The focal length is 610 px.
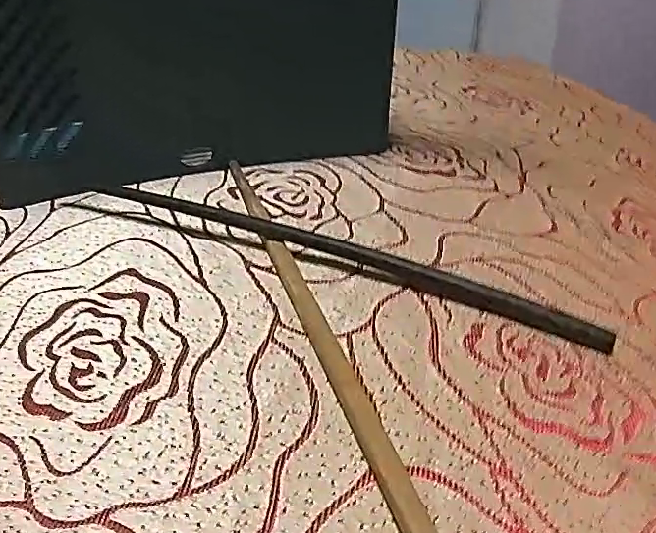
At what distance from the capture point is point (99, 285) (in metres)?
0.214

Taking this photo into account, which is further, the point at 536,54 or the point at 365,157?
the point at 536,54

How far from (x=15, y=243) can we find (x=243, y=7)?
0.486 ft

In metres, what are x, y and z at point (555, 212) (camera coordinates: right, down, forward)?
(0.110, -0.030, 0.283)

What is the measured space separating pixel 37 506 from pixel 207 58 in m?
0.216

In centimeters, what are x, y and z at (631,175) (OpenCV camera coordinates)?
(18.9, -6.7, 34.9)

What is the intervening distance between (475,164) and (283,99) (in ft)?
0.360

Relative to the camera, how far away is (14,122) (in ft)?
0.849

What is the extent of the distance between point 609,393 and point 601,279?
72 millimetres

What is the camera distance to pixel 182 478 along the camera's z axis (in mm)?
138

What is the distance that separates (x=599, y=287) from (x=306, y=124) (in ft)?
0.543

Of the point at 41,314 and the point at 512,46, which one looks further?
the point at 512,46

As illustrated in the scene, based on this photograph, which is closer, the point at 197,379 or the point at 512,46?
the point at 197,379

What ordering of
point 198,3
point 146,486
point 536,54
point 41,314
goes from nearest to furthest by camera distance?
point 146,486 < point 41,314 < point 198,3 < point 536,54

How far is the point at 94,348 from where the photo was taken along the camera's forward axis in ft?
0.592

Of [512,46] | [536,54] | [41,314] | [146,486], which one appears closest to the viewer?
[146,486]

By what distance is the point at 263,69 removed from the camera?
0.942 ft

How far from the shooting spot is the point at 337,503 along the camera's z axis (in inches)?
5.26

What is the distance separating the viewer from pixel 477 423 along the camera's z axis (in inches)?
6.21

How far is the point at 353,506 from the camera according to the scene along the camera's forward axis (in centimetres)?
13.2

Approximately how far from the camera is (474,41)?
1193 mm

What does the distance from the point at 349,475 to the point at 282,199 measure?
0.159 m

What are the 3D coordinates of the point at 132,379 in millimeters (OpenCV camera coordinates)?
(-57, 31, 169)
